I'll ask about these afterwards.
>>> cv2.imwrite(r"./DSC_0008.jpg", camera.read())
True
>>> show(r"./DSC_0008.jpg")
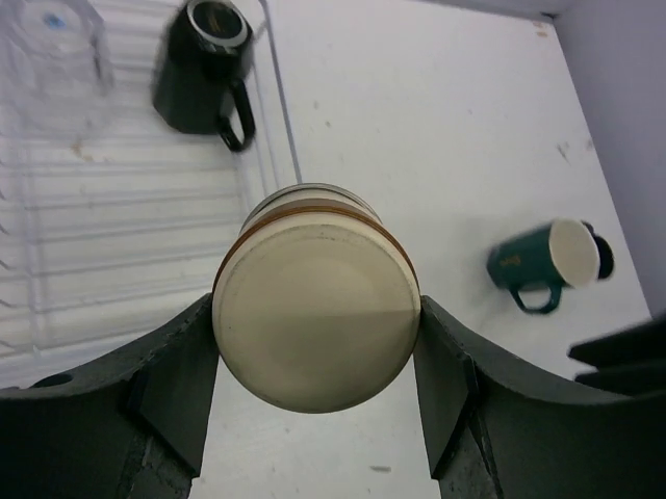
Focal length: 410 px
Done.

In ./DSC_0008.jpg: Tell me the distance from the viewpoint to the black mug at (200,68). About 33.4cm
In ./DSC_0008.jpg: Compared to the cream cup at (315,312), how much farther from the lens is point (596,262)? About 35.9cm
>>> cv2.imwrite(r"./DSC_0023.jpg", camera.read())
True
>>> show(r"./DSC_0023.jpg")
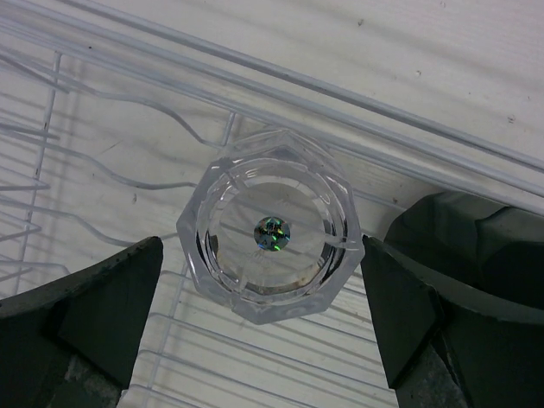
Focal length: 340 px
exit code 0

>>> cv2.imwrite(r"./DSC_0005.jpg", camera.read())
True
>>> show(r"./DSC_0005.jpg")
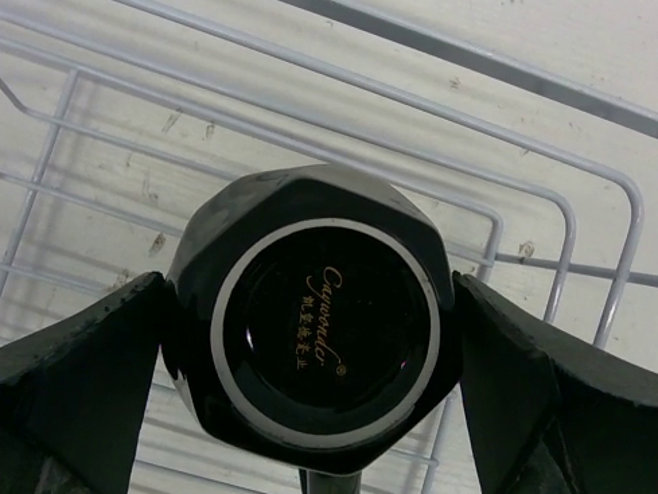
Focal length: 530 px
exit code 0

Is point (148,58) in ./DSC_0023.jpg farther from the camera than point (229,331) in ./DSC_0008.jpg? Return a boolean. True
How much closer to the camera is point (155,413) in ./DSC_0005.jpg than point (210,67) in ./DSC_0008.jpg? 10.5cm
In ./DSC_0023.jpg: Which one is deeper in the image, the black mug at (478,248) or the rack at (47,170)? The rack
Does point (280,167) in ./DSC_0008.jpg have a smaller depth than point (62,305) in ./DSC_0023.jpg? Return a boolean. False
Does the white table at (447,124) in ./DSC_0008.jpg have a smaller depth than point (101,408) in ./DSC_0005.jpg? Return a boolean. False
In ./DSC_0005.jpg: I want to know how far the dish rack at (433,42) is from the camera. About 12.6cm
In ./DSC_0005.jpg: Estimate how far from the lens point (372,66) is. About 23.0cm
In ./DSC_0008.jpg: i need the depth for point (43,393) About 6.3cm
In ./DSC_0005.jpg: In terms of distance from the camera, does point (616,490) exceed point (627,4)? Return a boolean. False
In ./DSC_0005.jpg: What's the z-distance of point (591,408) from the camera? About 6.6cm
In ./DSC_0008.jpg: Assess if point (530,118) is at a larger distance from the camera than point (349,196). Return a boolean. True
